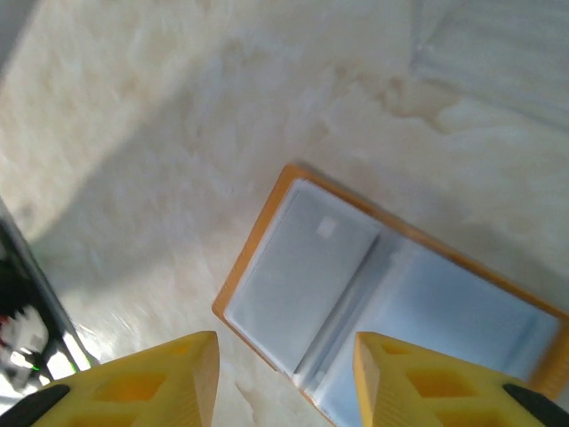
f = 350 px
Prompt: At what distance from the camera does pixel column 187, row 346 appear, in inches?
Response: 3.2

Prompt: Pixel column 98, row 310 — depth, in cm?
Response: 28.2

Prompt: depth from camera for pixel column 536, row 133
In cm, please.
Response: 15.5

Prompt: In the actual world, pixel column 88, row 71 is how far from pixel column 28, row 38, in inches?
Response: 6.8

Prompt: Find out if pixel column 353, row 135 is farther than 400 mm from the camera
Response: No.

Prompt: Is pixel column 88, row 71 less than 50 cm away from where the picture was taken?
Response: Yes.

